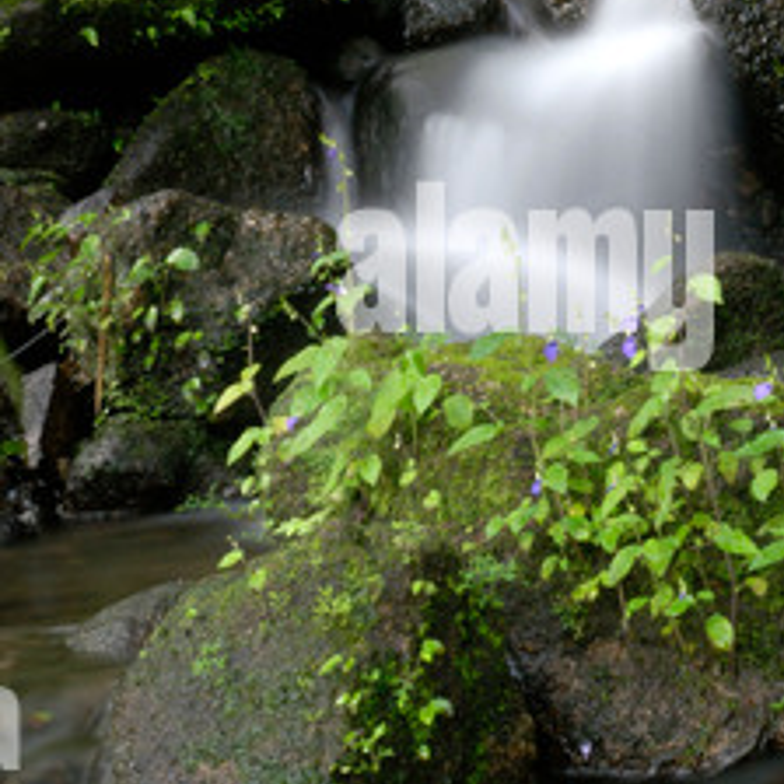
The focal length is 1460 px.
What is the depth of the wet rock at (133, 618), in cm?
401.2
